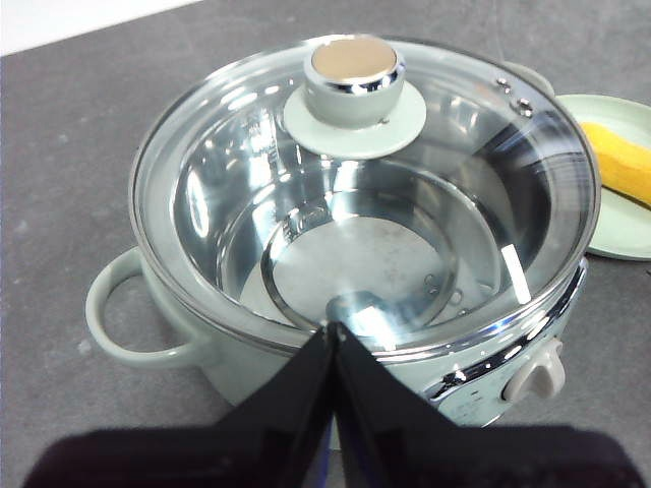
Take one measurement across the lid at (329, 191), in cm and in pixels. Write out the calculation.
Physical span ~ 23.5 cm
Opposite edges: (133, 181), (595, 206)
Apparent span = sqrt((595 - 133)**2 + (206 - 181)**2) = 463 px
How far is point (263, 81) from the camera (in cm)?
31.4
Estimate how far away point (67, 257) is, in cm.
40.0
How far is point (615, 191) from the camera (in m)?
0.411
